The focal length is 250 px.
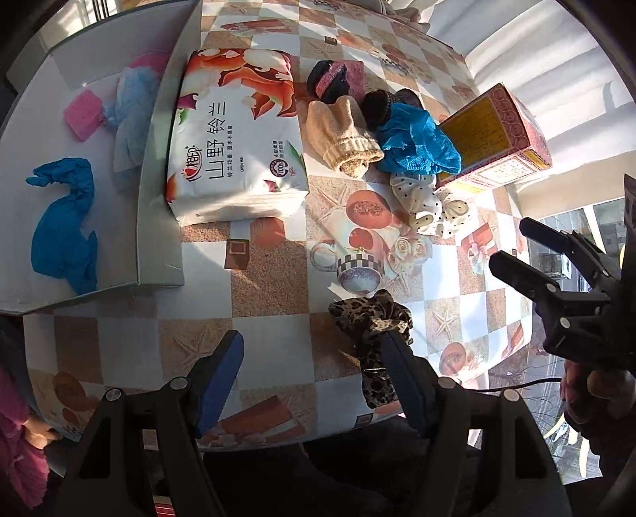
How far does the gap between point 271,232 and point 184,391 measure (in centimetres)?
15.8

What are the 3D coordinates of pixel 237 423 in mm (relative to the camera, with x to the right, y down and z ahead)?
(-64, 131, 174)

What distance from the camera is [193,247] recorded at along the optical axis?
18.6 cm

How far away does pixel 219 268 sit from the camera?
19.1 centimetres

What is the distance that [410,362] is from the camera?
87 millimetres

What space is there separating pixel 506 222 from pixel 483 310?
178 millimetres

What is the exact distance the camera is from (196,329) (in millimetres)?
179

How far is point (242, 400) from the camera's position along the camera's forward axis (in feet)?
0.588

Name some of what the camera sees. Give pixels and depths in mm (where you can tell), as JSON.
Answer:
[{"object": "beige sock", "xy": [346, 137], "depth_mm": 187}, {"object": "blue glove", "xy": [64, 227]}, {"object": "tissue pack", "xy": [238, 135], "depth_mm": 136}, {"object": "grey box", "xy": [158, 246], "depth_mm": 120}, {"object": "pale blue cloth", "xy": [128, 115], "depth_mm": 134}, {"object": "table", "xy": [270, 286], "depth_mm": 202}]

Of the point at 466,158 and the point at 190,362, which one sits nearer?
the point at 190,362

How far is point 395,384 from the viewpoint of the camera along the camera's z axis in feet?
0.299

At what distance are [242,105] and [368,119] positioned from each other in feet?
0.490

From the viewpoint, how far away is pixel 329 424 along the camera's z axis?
198mm

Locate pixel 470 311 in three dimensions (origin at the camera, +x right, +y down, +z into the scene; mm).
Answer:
(210, 52, 272)

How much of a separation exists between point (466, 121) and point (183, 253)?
30.9 centimetres

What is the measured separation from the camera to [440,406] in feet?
0.210

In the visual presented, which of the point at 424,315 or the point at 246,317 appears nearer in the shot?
the point at 246,317

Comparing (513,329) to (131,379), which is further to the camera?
(513,329)
